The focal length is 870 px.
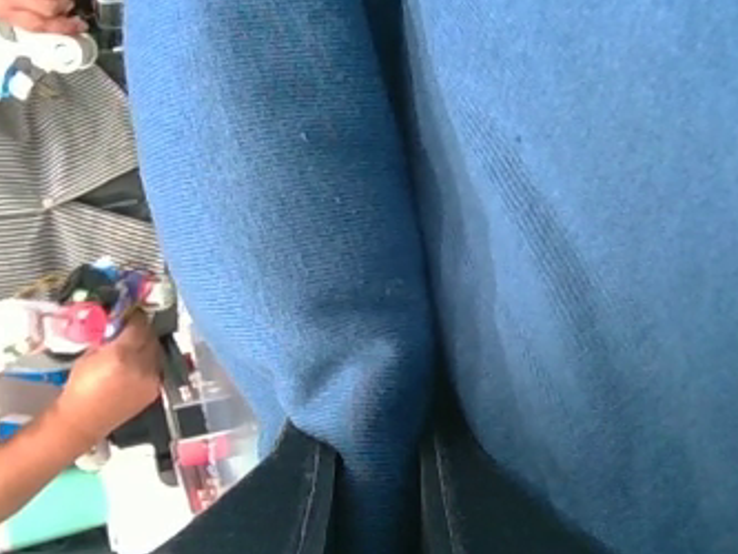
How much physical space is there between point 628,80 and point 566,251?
2.1cm

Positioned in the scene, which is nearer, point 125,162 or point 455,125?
point 455,125

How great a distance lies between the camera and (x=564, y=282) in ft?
0.334

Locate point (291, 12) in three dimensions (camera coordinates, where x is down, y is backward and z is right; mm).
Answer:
(-37, -123, -11)

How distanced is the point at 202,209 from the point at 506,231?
4.5cm

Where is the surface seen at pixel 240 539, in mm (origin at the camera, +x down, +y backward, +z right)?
(25, -84, -12)

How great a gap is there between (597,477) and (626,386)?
0.012 meters

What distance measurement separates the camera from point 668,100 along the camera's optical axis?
8.5 cm

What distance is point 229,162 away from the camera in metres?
0.122

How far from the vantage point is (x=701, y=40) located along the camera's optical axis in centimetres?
8.1

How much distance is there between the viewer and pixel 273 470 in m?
0.104

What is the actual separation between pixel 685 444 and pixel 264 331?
58mm

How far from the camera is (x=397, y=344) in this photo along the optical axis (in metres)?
0.118

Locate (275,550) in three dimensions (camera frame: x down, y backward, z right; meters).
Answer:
(0.026, -0.084, -0.009)

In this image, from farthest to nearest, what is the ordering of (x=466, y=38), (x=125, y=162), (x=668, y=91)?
(x=125, y=162) > (x=466, y=38) > (x=668, y=91)

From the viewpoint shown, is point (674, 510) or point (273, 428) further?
point (273, 428)

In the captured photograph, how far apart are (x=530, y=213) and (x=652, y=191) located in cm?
1.9

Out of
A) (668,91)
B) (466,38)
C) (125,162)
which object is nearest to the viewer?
(668,91)

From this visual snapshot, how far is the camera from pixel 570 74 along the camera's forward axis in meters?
0.096

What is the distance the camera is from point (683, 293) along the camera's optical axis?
8.7 centimetres

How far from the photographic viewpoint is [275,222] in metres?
0.120

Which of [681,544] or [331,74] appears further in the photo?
[331,74]

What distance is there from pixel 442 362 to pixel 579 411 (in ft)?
0.095
